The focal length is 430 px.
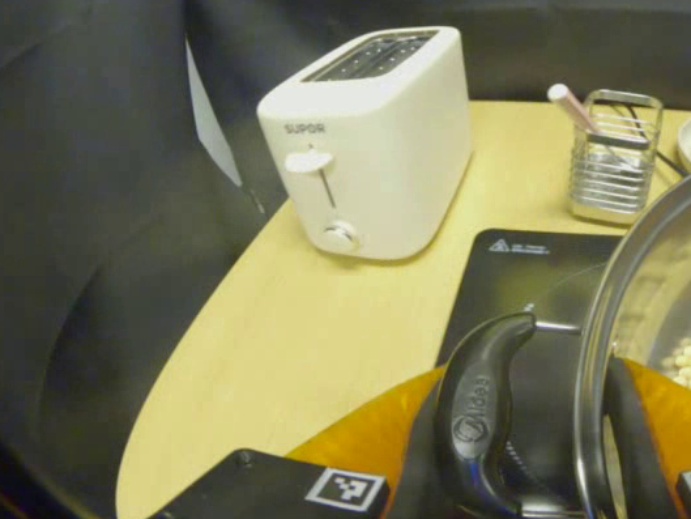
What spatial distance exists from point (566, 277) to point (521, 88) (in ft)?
1.39

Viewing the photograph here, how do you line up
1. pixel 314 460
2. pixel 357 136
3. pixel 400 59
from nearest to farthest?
1. pixel 314 460
2. pixel 357 136
3. pixel 400 59

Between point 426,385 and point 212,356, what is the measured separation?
0.937 feet

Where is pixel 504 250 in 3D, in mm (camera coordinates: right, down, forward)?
(117, -7, 294)

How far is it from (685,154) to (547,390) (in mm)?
365

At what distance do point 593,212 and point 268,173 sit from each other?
2.282 ft

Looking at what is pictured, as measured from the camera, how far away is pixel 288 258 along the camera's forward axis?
0.44 metres

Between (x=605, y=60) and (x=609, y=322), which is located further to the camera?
(x=605, y=60)

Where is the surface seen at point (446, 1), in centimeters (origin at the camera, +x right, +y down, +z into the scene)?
(10.7, -40.1, 46.8)

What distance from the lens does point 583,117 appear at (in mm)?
265

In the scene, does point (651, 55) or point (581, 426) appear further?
point (651, 55)

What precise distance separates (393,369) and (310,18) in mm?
583

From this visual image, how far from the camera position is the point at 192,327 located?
403mm

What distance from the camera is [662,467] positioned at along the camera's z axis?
6.5 centimetres

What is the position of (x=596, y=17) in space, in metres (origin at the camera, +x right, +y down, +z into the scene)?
(0.304, -0.365, 0.389)

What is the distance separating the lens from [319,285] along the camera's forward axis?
39.7 cm

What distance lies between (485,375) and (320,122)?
0.23m

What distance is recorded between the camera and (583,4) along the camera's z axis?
38.4 centimetres

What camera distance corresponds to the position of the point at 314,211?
1.194ft

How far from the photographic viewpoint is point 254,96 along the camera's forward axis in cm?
73.5

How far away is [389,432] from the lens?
11.2cm

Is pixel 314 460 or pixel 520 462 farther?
pixel 520 462

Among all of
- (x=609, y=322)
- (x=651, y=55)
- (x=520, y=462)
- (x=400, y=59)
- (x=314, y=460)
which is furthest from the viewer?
(x=651, y=55)
